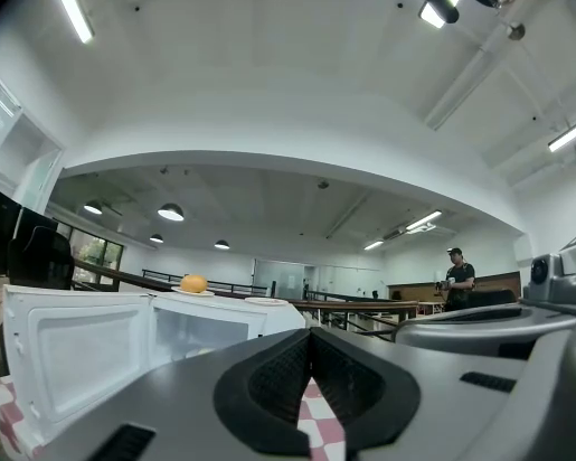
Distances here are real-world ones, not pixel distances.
Let me check the distance from the spot at pixel (219, 119) to the spot at pixel (361, 254).
Answer: 17.1 ft
What is the Euclidean distance between the spot at pixel (284, 122) and the spot at pixel (323, 207)?
Answer: 9.4 ft
Compared with the spot at pixel (251, 165), is the spot at pixel (183, 171) farther from the camera?
Answer: yes
How far away does the spot at pixel (323, 207) sit from the point where this was shot?
Answer: 14.0 ft
Estimate how far the spot at pixel (251, 165) lies from the spot at pixel (183, 171) in the physical scene.
Answer: 8.4 ft
What's the range from the camera to the spot at pixel (219, 119)?
Answer: 5.3 ft
